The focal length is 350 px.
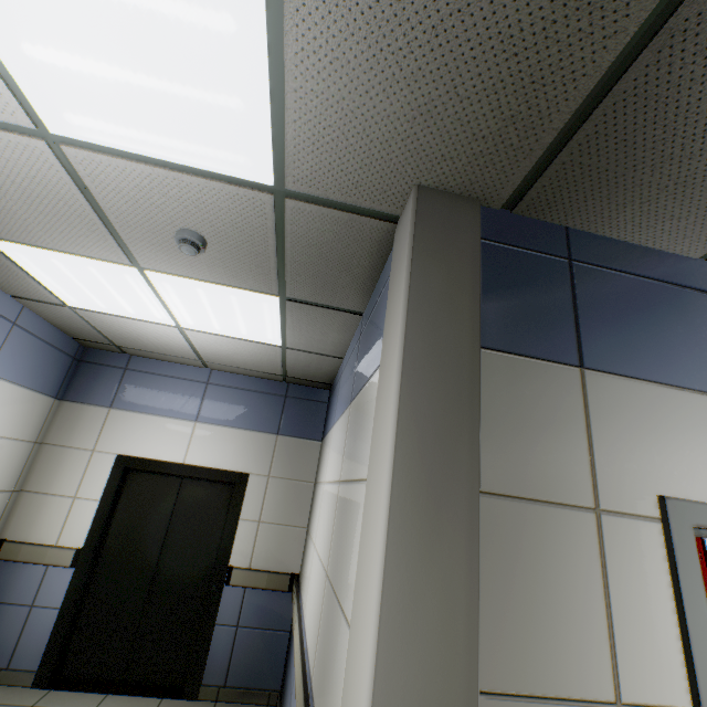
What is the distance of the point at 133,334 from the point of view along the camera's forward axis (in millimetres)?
3725

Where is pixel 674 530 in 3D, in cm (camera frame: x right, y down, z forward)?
(104, 58, 115)

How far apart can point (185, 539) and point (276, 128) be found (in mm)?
4277

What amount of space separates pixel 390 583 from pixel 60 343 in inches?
181

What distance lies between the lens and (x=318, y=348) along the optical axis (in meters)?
3.39

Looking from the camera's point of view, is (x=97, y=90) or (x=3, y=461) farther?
(x=3, y=461)

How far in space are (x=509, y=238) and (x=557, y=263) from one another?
230 millimetres

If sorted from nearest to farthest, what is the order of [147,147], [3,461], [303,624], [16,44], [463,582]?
[463,582], [16,44], [147,147], [303,624], [3,461]

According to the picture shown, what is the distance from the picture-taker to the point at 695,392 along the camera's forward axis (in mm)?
1402

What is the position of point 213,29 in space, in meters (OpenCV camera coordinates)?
(-0.42, -0.98, 1.07)

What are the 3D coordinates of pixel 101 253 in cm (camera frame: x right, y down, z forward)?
(-167, -66, 234)

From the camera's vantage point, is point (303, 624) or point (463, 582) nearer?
point (463, 582)

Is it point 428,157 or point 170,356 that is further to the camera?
point 170,356

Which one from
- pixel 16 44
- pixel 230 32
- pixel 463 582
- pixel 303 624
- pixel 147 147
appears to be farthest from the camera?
pixel 303 624

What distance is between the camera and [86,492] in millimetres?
3891

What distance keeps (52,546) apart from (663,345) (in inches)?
208

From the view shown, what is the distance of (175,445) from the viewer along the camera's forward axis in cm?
420

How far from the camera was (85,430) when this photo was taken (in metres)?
4.09

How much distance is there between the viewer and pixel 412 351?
122cm

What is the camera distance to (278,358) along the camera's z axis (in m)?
3.82

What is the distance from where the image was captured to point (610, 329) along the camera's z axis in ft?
4.72

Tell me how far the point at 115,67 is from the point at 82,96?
0.23 m

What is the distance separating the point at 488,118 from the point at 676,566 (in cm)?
157
